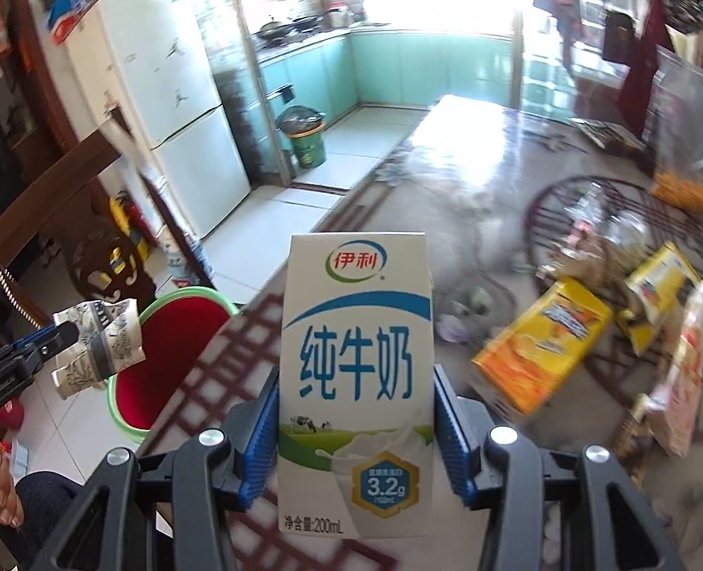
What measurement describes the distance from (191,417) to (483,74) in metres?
2.737

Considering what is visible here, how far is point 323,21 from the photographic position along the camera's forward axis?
2.321 meters

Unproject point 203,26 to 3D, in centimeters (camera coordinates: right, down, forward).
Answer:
(-81.0, -140.9, 124.9)

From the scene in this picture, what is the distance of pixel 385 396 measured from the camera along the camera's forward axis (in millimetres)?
100

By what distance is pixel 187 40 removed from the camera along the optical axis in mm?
1144

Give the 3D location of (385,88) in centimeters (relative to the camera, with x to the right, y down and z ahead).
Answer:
(28.8, -171.2, 250.6)

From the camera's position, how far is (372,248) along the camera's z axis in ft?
0.386

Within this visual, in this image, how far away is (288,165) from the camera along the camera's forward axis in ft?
6.256

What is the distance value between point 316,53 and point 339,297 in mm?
2573

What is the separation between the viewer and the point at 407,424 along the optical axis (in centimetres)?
9.7

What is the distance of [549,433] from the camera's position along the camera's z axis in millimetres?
206

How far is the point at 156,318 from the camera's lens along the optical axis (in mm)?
477

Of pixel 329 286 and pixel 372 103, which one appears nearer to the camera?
pixel 329 286

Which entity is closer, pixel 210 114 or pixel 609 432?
pixel 609 432

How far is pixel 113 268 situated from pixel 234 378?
1.631ft

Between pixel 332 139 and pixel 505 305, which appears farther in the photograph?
pixel 332 139

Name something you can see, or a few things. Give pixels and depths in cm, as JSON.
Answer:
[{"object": "milk carton", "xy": [358, 382], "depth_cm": 10.2}]

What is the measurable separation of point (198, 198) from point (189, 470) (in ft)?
5.947
